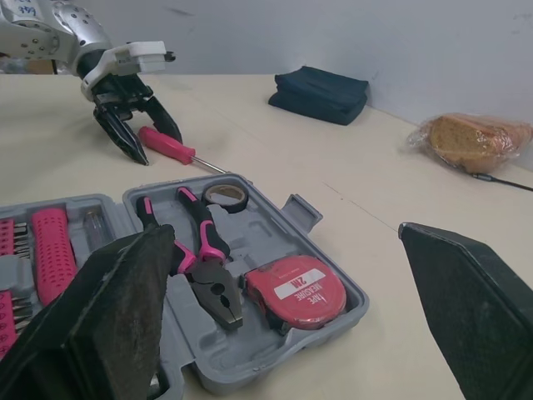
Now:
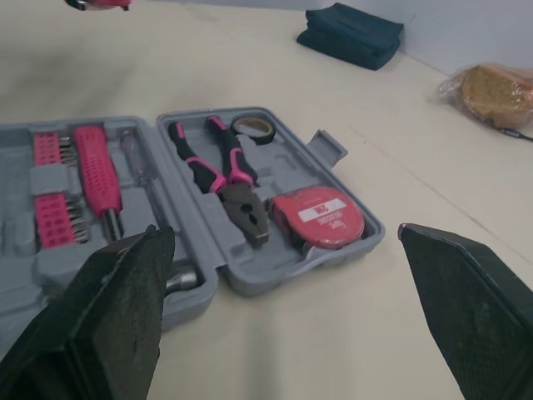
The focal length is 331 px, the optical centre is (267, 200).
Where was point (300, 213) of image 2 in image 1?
[276, 289]
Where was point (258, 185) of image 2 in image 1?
[231, 259]
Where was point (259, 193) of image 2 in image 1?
[231, 270]
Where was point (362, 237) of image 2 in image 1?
[345, 309]
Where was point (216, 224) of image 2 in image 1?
[183, 311]
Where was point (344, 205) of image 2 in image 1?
[323, 275]
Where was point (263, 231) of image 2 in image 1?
[236, 314]
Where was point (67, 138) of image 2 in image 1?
[24, 224]
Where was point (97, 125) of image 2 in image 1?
[59, 206]
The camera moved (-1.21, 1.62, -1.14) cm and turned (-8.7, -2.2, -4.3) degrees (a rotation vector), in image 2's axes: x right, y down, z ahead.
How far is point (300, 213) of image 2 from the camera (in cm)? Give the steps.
Same point in image 1: (276, 289)
Lens distortion: small
With the camera's turn undone = (276, 289) rotated by (8.7, 2.2, 4.3) degrees = (284, 238)
Shift in y = 238 − 213 = 25 px
Pixels from centre = 238 − 200 = 38 px
Depth = (focal length × move down − pixels from centre × move ahead) ÷ shift = (331 × 1.62 − 38 × (-1.14)) ÷ 25 = (536.22 − (-43.32)) ÷ 25 = 579.54 ÷ 25 = 23.2 cm
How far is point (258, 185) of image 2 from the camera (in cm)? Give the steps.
Same point in image 1: (231, 259)
Lens distortion: small
With the camera's turn undone = (231, 259) rotated by (8.7, 2.2, 4.3) degrees = (242, 206)
Shift in y = 206 − 185 = 21 px
Pixels from centre = 206 − 200 = 6 px
Depth = (focal length × move down − pixels from centre × move ahead) ÷ shift = (331 × 1.62 − 6 × (-1.14)) ÷ 21 = (536.22 − (-6.84)) ÷ 21 = 543.06 ÷ 21 = 25.9 cm
